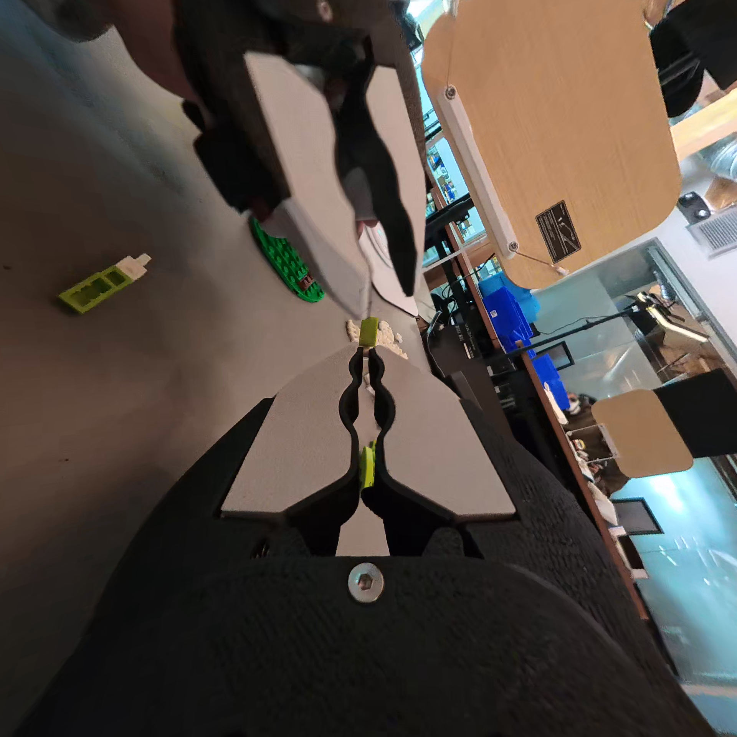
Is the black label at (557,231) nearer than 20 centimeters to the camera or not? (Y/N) N
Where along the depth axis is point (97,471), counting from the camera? approx. 9.8 centimeters
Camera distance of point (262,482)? approx. 7.1 centimeters
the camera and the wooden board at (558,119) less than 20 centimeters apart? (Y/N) N
